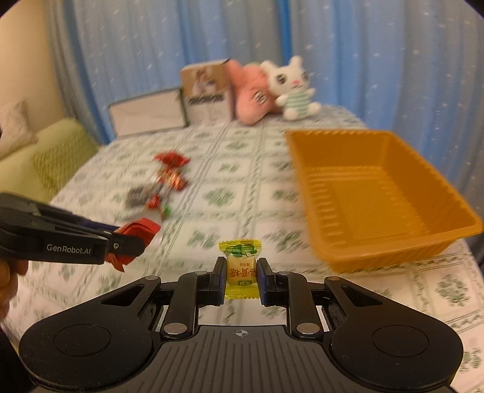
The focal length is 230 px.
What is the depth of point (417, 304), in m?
0.167
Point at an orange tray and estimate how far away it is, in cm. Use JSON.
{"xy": [378, 196], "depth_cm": 30.6}
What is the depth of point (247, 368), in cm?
4.3
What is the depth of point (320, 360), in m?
0.043
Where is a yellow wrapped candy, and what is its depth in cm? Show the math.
Position in the image: (241, 266)
Edge pixels: (239, 239), (241, 299)
Size in the image = sqrt((241 - 239)^2 + (299 - 239)^2) = 60 px
Real size ≈ 4.0 cm
Distance from the camera = focal length * real size / size in the image = 230 * 4.0 / 60 = 15.3 cm
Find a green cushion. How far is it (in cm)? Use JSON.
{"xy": [57, 151], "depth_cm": 97.3}
